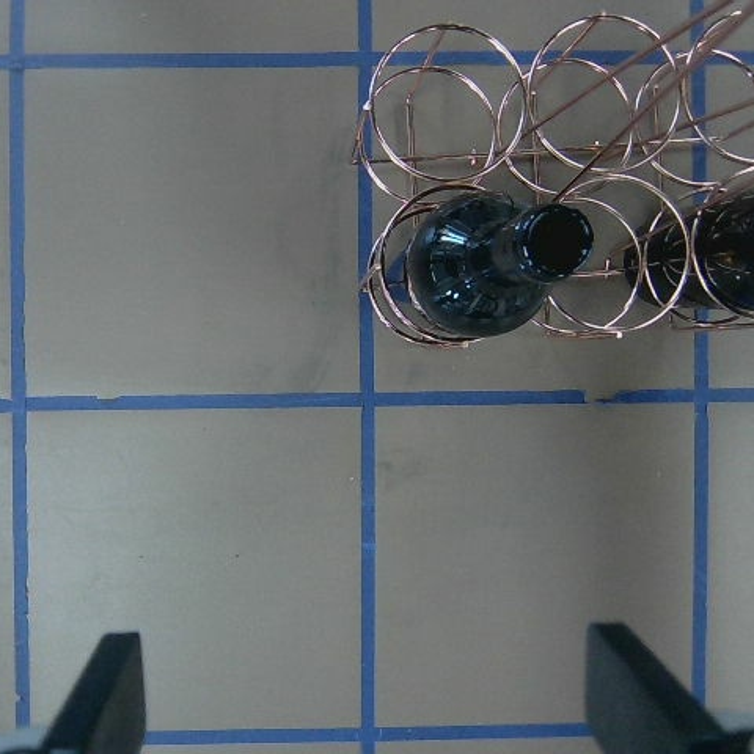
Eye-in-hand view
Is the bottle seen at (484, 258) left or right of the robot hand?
right
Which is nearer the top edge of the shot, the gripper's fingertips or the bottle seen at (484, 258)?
the bottle seen at (484, 258)
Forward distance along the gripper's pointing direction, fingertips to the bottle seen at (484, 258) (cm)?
16.4 cm
